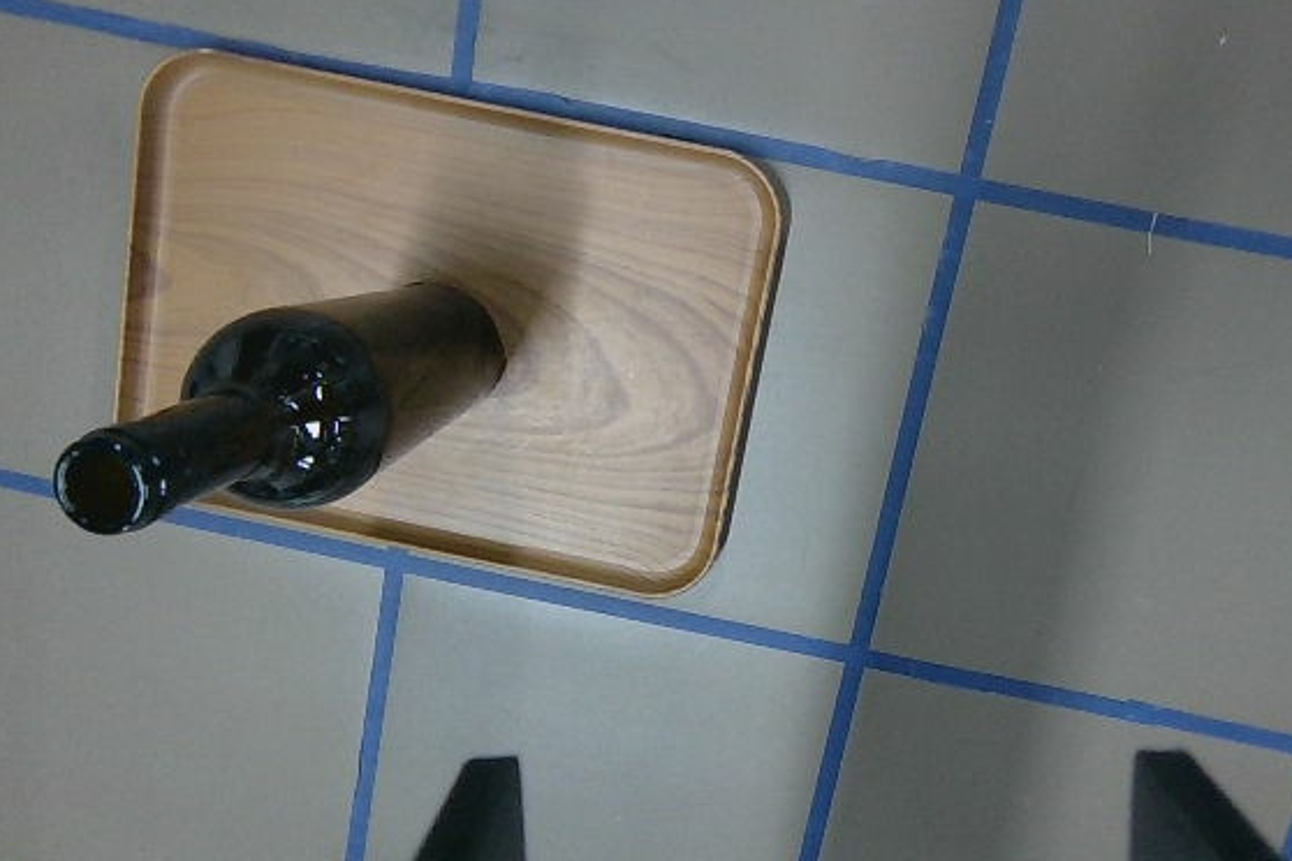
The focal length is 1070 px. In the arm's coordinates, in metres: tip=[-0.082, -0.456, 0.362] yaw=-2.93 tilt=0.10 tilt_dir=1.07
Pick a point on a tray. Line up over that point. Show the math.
Tray: at (621, 253)
Spot straight below the gripper: (815, 381)
Error right in the image ~ -0.093 m
Error up in the image ~ 0.063 m
Image right, in the arm's axes = (cos(yaw), sin(yaw)) = (cos(-2.93), sin(-2.93)) = (-0.978, -0.210)
Image up, in the arm's axes = (-sin(yaw), cos(yaw)) = (0.210, -0.978)
Move = error right * image right + error up * image up = -0.093 * (-0.978, -0.210) + 0.063 * (0.210, -0.978) = (0.104, -0.042) m
Goal = tip + move = (-0.082, -0.456) + (0.104, -0.042) = (0.022, -0.498) m
Distance to move = sqrt(0.104**2 + (-0.042)**2) = 0.112 m
Already lined up (within 0.02 m)? 0.112 >= 0.02, so no
